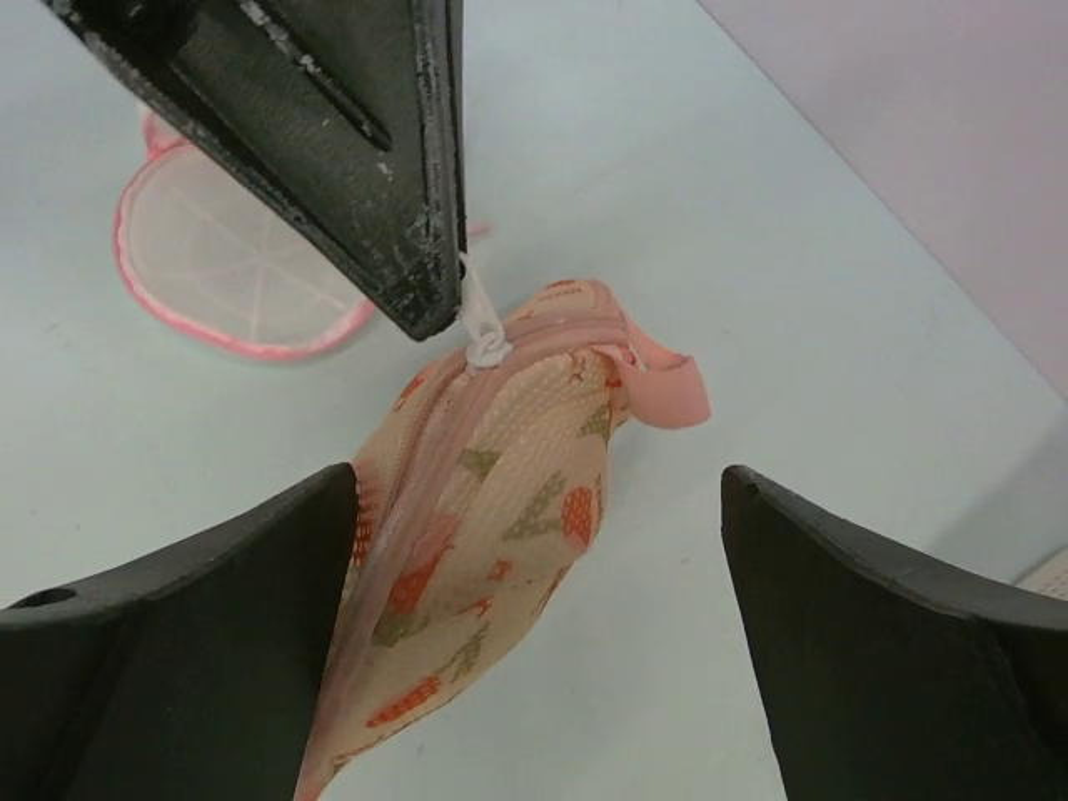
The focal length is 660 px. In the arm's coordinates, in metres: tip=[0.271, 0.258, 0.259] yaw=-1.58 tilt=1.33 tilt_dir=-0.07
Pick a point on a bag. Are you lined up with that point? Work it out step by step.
Bag: pixel (484, 471)
Where the gripper would land if it went straight down: (536, 478)
Error right in the picture ≈ -0.014 m
Error up in the picture ≈ -0.004 m
Picture right, in the arm's axes = (cos(yaw), sin(yaw)) = (cos(-1.58), sin(-1.58)) = (-0.009, -1.000)
Picture up, in the arm's axes = (-sin(yaw), cos(yaw)) = (1.000, -0.009)
Move = error right * picture right + error up * picture up = -0.014 * (-0.009, -1.000) + (-0.004) * (1.000, -0.009) = (-0.004, 0.014) m
Goal = tip + move = (0.271, 0.258) + (-0.004, 0.014) = (0.267, 0.272) m
Length of the move = sqrt((-0.004)^2 + 0.014^2) = 0.015 m
Lined up (within 0.02 m)? 0.015 < 0.02, so yes
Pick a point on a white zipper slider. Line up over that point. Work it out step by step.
White zipper slider: pixel (488, 349)
Where the gripper would land if it went straight down: (536, 478)
Error right in the picture ≈ -0.015 m
Error up in the picture ≈ 0.019 m
Picture right, in the arm's axes = (cos(yaw), sin(yaw)) = (cos(-1.58), sin(-1.58)) = (-0.009, -1.000)
Picture up, in the arm's axes = (-sin(yaw), cos(yaw)) = (1.000, -0.009)
Move = error right * picture right + error up * picture up = -0.015 * (-0.009, -1.000) + 0.019 * (1.000, -0.009) = (0.019, 0.015) m
Goal = tip + move = (0.271, 0.258) + (0.019, 0.015) = (0.290, 0.273) m
Length of the move = sqrt(0.019^2 + 0.015^2) = 0.024 m
Lined up already (within 0.02 m)? 0.024 >= 0.02, so no
